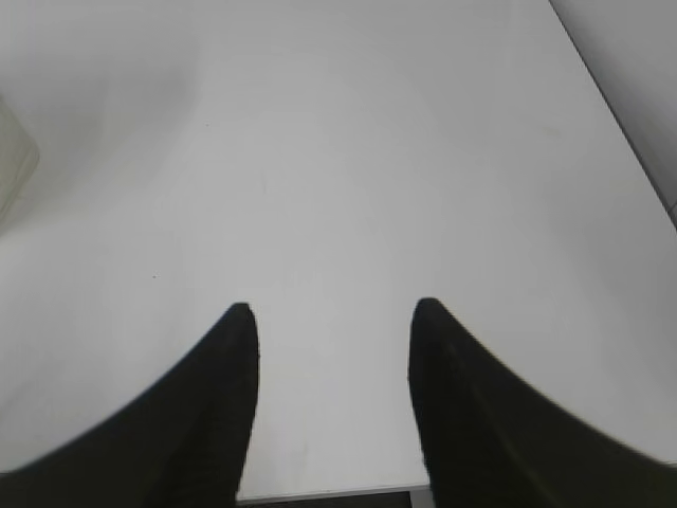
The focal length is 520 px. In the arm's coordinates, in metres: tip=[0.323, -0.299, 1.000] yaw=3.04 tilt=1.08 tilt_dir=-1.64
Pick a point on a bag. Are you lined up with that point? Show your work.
Bag: at (12, 159)
Where the gripper would land if lowered straight down: below the picture
Error right in the picture ≈ -0.270 m
Error up in the picture ≈ 0.264 m
Picture right, in the arm's axes = (cos(yaw), sin(yaw)) = (cos(3.04), sin(3.04)) = (-0.995, 0.101)
Picture up, in the arm's axes = (-sin(yaw), cos(yaw)) = (-0.101, -0.995)
Move = error right × picture right + error up × picture up = -0.270 × (-0.995, 0.101) + 0.264 × (-0.101, -0.995) = (0.242, -0.290) m
Target = tip + move = (0.323, -0.299) + (0.242, -0.290) = (0.565, -0.589) m
Length of the move = √(0.242² + (-0.290)²) = 0.378 m
Lined up (within 0.02 m)? 0.378 ≥ 0.02, so no
